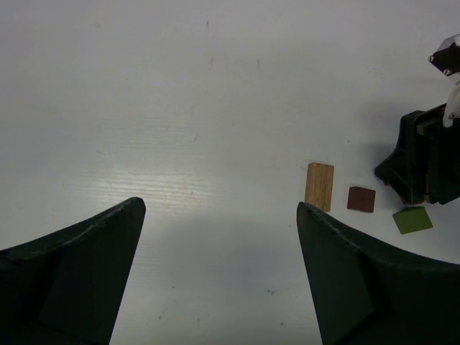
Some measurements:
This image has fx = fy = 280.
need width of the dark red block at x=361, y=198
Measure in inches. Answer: 1.3 inches
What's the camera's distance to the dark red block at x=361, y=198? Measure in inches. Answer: 14.2 inches
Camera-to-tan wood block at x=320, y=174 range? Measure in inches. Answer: 14.0 inches
